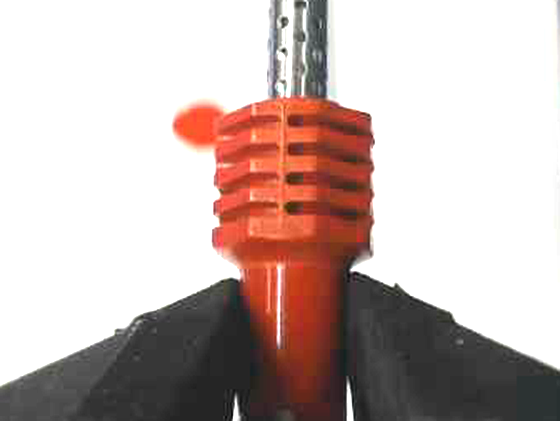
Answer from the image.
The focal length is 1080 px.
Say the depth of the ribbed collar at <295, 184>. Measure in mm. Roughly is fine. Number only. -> 152
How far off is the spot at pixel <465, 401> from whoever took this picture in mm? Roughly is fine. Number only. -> 89
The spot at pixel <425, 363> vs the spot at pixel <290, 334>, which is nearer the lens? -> spot at pixel <425, 363>
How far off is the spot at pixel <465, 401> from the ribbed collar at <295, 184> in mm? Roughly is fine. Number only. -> 67
